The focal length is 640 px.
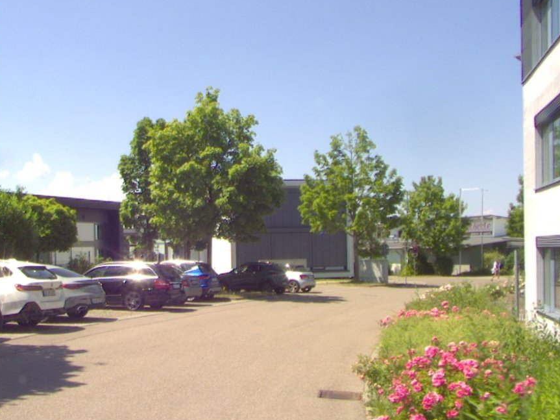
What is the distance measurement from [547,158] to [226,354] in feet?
39.9

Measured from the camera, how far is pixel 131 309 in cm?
1917

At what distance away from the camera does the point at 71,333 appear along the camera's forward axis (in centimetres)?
1314

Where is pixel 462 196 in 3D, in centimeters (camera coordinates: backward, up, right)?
(-6520, 111, 1671)

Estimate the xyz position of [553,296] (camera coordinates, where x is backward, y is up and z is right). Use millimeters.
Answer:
(-19324, -2341, 7333)

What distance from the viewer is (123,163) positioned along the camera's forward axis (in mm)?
32277

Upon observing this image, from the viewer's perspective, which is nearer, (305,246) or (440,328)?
(440,328)

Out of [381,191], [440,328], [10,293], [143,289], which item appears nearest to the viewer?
[440,328]

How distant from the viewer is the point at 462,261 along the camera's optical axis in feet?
213

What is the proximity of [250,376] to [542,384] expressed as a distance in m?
4.44

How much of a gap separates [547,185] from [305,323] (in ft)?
24.8

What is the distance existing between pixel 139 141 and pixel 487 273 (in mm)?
44544

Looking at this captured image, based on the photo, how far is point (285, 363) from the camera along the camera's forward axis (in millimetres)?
10541

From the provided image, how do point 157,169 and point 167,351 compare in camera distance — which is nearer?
point 167,351

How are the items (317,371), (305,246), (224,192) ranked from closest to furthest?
1. (317,371)
2. (224,192)
3. (305,246)

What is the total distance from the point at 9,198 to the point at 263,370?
15591mm

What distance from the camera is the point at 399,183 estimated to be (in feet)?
143

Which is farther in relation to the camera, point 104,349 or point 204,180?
point 204,180

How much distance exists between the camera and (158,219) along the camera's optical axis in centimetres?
2747

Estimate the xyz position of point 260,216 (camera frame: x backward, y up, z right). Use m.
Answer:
(-27.86, -0.28, -0.89)

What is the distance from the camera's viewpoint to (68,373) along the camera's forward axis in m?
8.48

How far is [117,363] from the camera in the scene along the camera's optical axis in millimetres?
9744

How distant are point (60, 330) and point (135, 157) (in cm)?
1951
